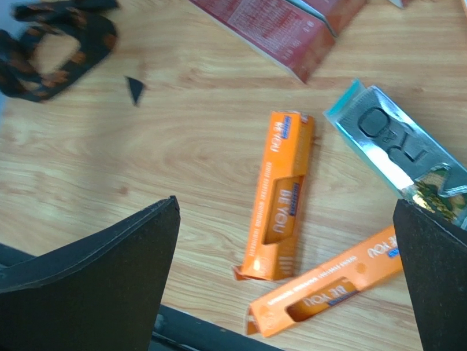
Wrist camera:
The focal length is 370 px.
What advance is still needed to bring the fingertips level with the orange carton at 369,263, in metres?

0.05 m

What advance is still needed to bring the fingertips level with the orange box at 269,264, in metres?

0.06 m

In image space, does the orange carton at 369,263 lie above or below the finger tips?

below

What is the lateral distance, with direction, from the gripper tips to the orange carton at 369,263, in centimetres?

7 cm to the right

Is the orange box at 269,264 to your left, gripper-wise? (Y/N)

Y

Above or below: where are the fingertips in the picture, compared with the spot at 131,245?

above

